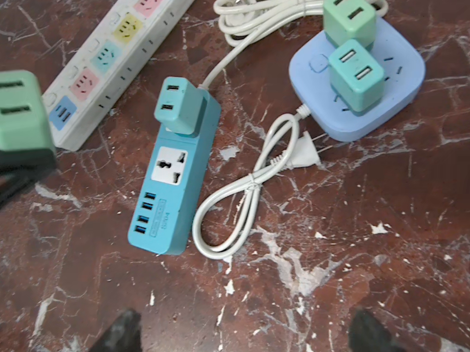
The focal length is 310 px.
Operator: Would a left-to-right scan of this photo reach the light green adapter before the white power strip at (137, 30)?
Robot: no
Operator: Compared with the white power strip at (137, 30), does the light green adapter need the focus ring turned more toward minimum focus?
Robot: yes
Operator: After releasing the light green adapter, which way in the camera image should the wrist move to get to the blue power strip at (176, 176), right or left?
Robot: left
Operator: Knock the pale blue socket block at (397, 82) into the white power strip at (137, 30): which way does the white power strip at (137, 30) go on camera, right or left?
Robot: left
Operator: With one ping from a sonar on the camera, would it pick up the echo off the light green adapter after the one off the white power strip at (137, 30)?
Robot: no
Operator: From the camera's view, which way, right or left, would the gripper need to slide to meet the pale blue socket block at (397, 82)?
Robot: right
